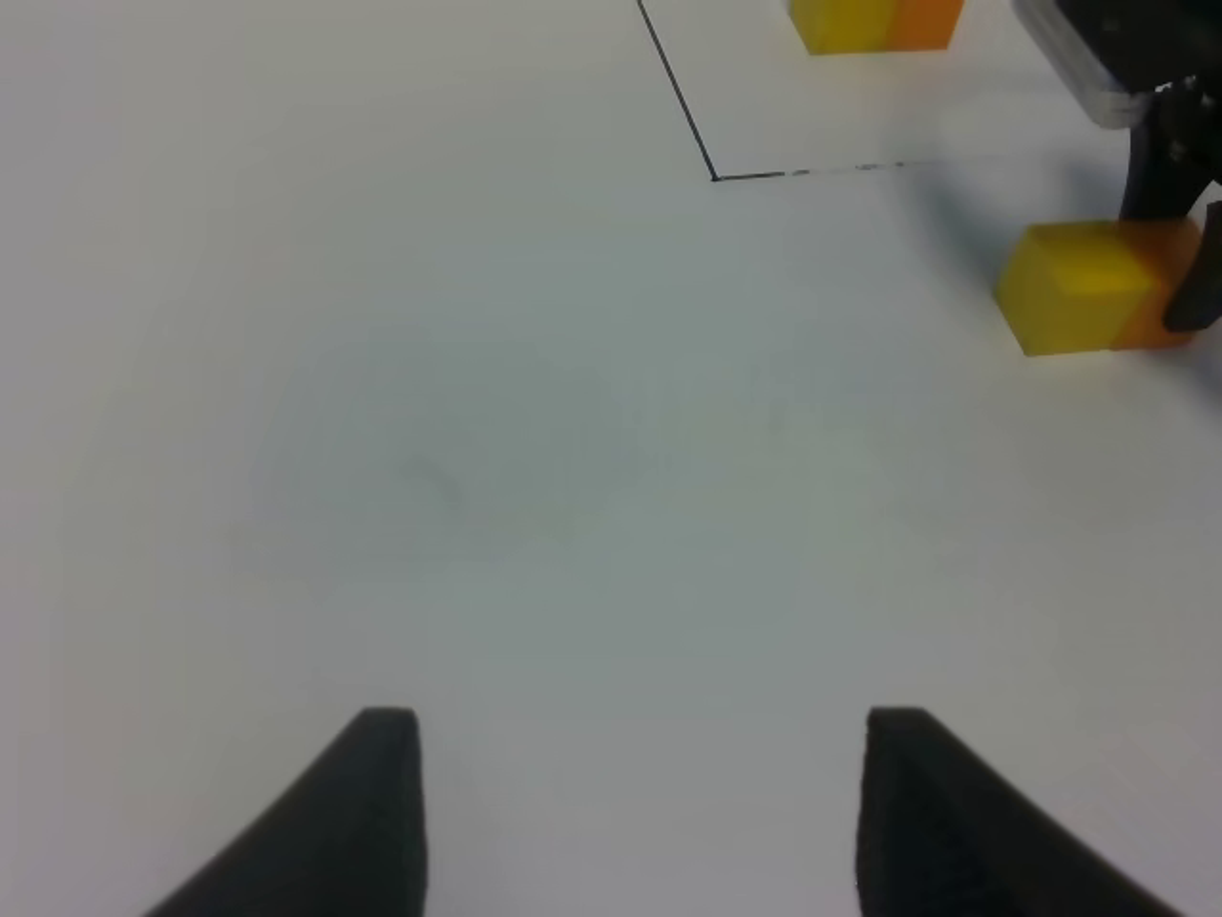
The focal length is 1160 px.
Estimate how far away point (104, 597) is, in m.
0.395
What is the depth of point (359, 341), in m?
0.470
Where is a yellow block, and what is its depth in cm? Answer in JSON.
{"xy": [1083, 285], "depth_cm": 45.7}
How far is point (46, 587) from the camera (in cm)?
39.6
